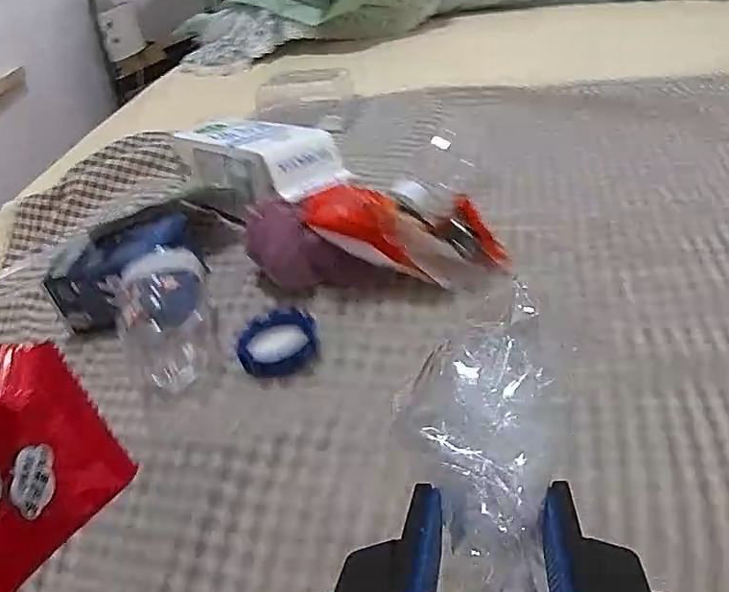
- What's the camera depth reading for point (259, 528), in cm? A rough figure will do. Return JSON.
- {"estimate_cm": 26}
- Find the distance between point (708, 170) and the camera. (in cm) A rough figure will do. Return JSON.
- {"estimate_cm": 43}
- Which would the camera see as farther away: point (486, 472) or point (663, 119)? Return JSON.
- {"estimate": "point (663, 119)"}
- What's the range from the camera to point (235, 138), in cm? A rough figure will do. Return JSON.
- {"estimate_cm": 50}
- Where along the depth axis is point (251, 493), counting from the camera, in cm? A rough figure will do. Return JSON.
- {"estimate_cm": 28}
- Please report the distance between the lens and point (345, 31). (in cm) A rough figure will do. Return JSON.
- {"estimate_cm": 103}
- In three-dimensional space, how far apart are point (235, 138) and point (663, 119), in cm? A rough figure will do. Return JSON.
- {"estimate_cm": 41}
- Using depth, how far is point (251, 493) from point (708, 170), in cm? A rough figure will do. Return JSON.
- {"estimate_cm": 43}
